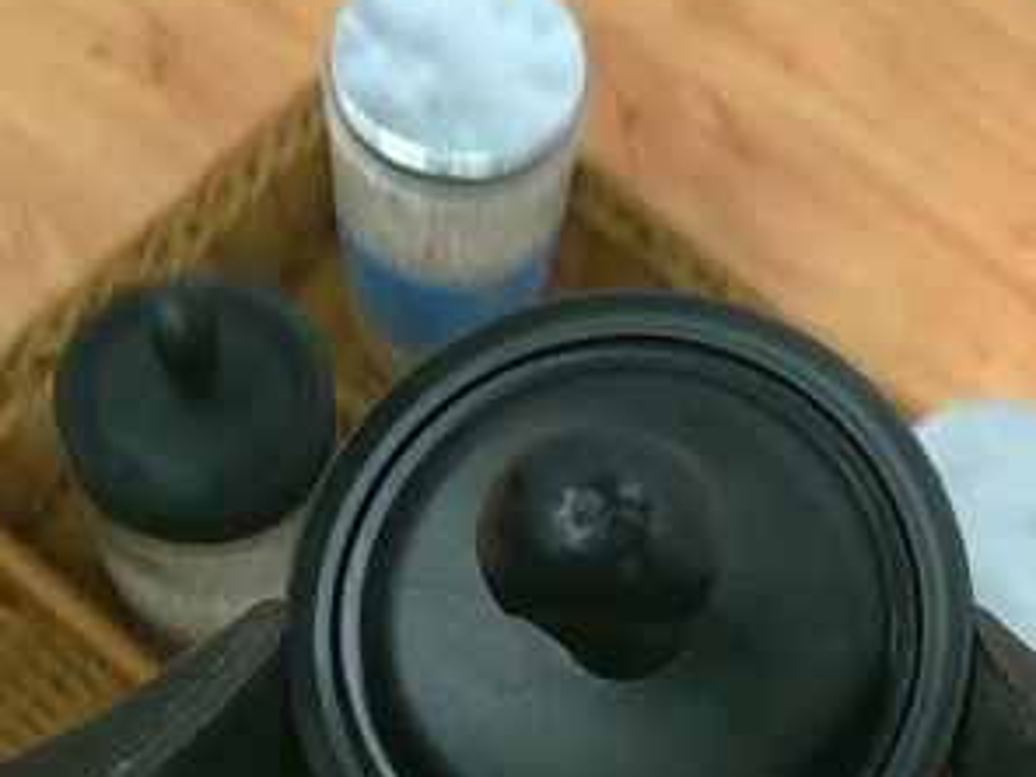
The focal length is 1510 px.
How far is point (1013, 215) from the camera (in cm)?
53.5
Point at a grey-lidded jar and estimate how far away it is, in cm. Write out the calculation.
Pixel: (456, 43)
Endpoints: (335, 166), (575, 143)
Apparent size = √((575 - 335)² + (166 - 143)²) = 241 px
Physical size ≈ 5.5 cm
Depth = focal length · physical size / apparent size = 1510 · 5.5 / 241 = 34.5 cm
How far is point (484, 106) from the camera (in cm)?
33.0
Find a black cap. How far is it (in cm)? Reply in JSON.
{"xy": [631, 614], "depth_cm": 10.6}
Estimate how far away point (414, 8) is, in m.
0.335
